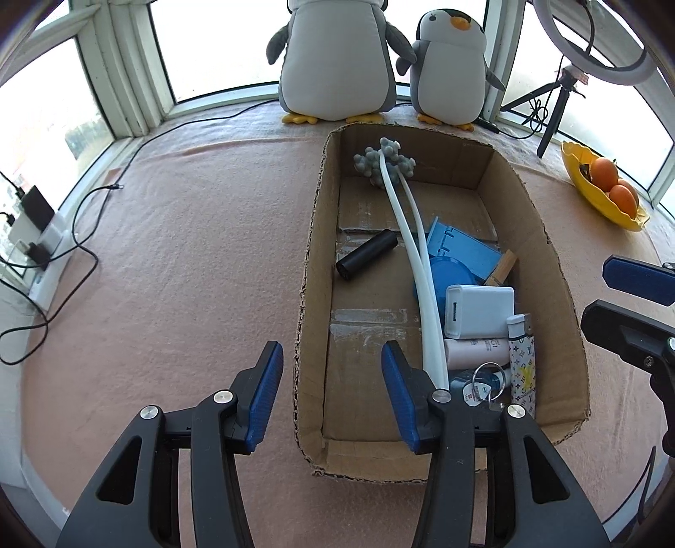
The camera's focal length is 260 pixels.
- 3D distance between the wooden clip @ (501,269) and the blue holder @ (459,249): 4.0 centimeters
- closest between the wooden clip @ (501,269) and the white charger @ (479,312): the white charger
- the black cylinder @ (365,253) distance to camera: 19.0 centimeters
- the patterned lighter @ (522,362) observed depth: 13.0 centimeters
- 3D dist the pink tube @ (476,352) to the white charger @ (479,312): 2.5 centimeters
